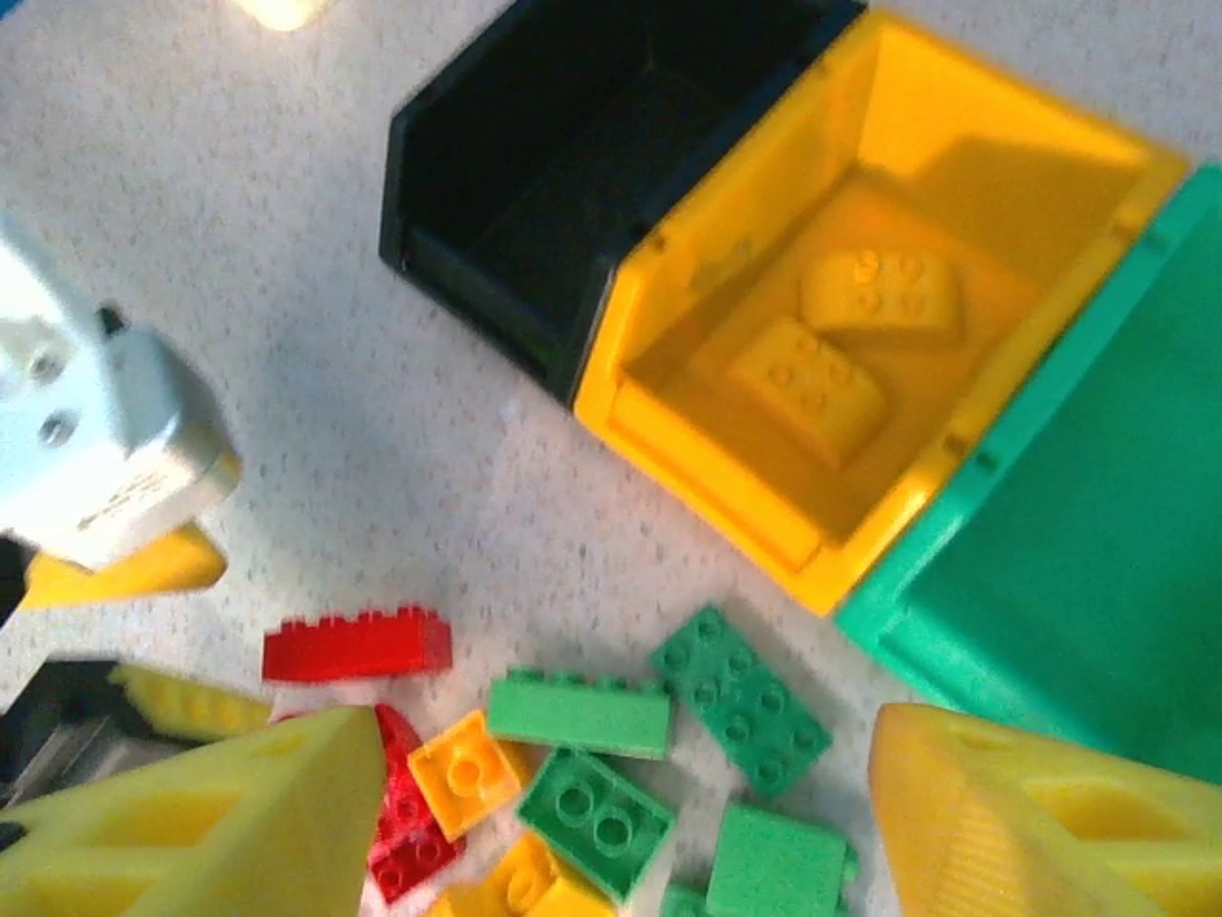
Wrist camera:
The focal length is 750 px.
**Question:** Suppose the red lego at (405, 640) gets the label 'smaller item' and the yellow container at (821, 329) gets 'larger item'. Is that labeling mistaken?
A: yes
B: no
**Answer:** B

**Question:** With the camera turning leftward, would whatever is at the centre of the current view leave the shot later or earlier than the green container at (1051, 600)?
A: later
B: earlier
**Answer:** A

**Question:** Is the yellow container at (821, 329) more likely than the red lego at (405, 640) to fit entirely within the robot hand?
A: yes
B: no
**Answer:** B

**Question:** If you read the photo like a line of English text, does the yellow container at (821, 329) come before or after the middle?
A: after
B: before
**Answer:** A

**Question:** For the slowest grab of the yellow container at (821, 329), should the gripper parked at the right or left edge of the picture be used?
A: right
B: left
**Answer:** B

